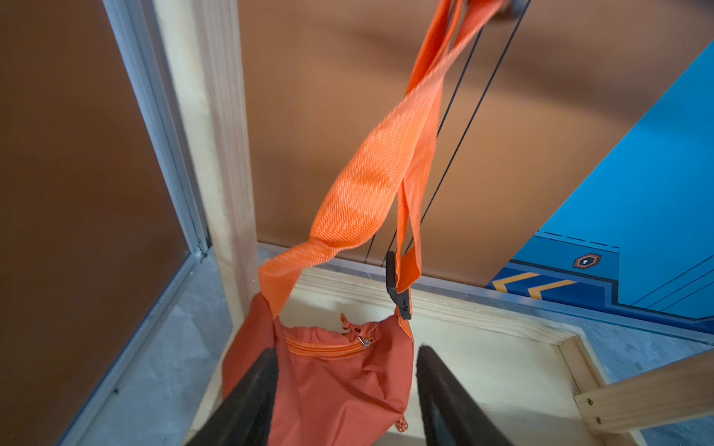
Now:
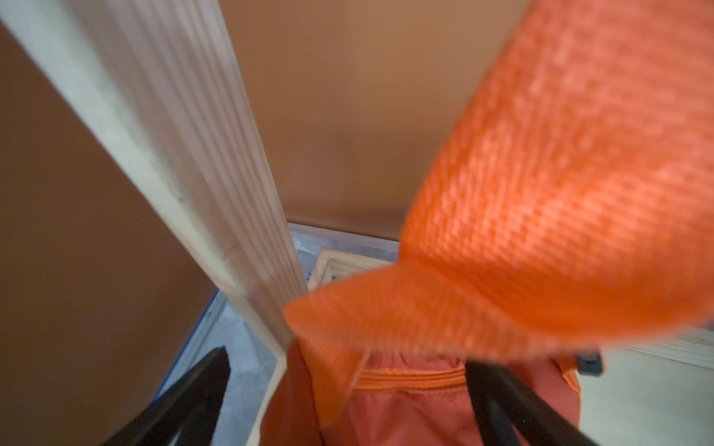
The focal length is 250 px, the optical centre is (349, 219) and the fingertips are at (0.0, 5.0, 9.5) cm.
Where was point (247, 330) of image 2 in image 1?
[196, 324]
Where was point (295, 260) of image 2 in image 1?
[257, 256]
